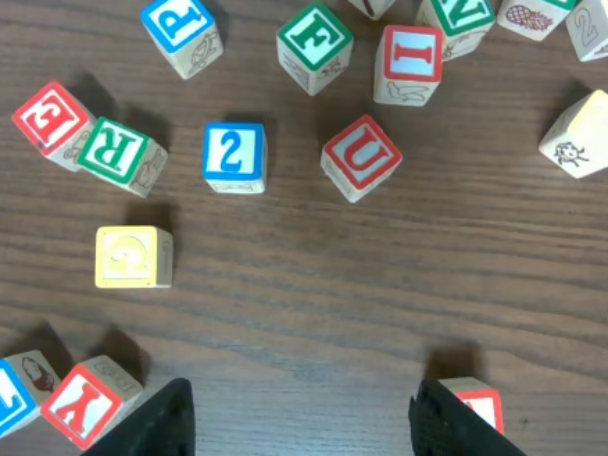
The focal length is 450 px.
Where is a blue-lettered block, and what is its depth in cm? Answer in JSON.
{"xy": [235, 146], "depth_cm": 22.7}
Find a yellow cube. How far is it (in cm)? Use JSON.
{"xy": [133, 248], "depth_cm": 22.2}
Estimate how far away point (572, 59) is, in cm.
26.4
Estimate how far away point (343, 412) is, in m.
0.244
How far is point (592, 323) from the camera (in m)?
0.249
